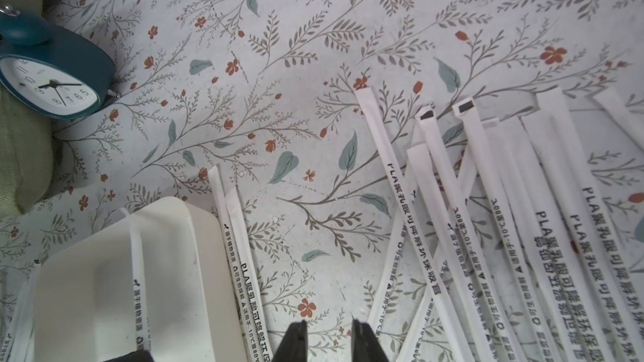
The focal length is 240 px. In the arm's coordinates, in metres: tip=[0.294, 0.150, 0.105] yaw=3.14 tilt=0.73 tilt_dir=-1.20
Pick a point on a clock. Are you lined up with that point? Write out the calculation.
Clock: at (47, 73)
Going straight down, the gripper lands at: (368, 299)
Gap right in the picture ≈ -0.325 m
Gap up in the picture ≈ 0.204 m
Picture right, in the arm's axes = (cos(yaw), sin(yaw)) = (cos(3.14), sin(3.14)) = (-1.000, 0.002)
Picture up, in the arm's axes = (-sin(yaw), cos(yaw)) = (-0.002, -1.000)
Move = gap right * picture right + gap up * picture up = -0.325 * (-1.000, 0.002) + 0.204 * (-0.002, -1.000) = (0.325, -0.205) m
Target = tip + move = (0.294, 0.150) + (0.325, -0.205) = (0.619, -0.055) m
Length of the move = sqrt(0.325^2 + (-0.205)^2) = 0.384 m
Lined up (within 0.02 m)? 0.384 >= 0.02, so no
